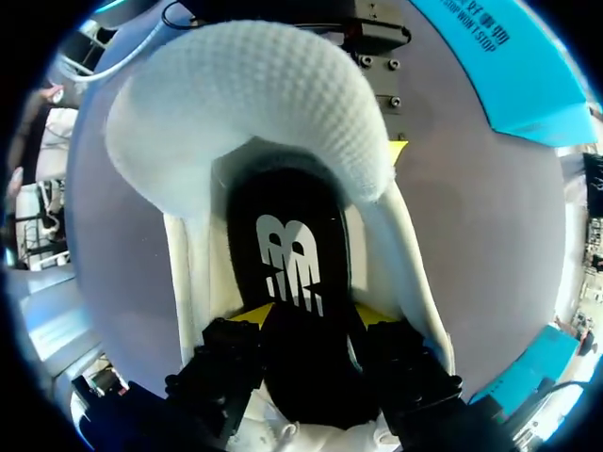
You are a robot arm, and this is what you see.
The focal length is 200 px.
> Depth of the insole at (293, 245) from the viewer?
0.096 m
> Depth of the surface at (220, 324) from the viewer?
0.078 m
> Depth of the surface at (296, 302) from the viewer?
0.101 m
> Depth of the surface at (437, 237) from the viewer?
0.136 m
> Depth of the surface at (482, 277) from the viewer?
0.142 m
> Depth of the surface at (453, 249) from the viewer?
0.138 m
